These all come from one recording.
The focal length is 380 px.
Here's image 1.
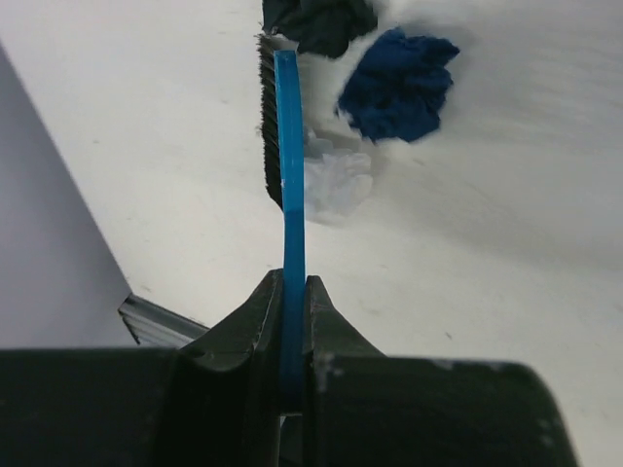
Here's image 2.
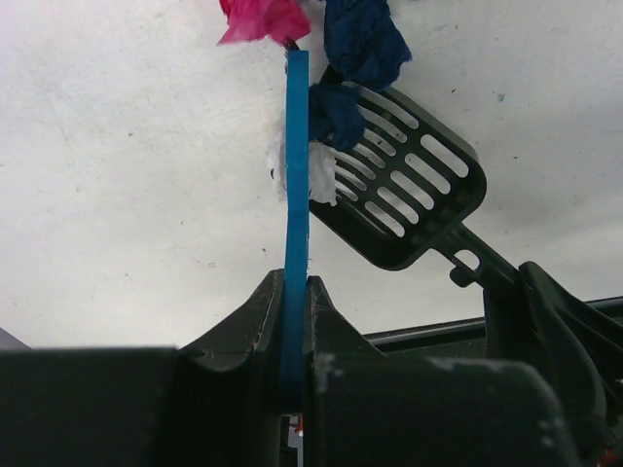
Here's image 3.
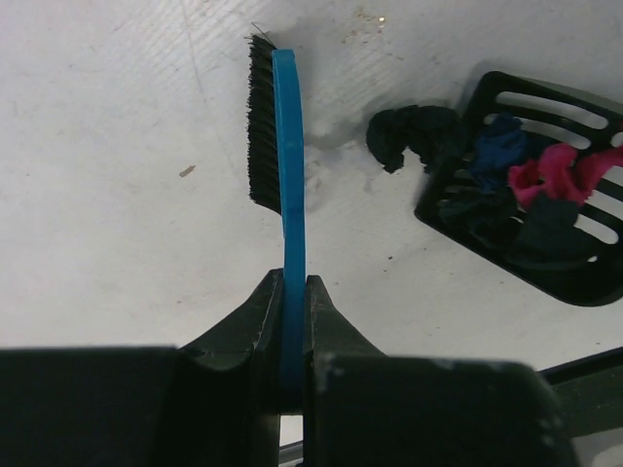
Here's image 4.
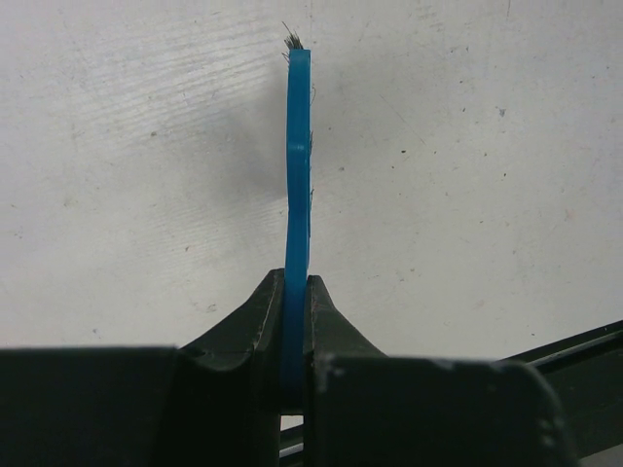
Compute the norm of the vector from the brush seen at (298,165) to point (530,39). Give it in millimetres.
roughly 225 mm
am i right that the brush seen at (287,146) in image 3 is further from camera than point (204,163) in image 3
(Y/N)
N
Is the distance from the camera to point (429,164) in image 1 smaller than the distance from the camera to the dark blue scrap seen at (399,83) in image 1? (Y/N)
N
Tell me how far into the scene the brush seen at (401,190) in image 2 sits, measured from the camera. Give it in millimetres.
That's 253 mm.
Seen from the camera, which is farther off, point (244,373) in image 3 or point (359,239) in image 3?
Point (359,239) in image 3 is further away.
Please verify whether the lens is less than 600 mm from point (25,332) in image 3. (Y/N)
Y
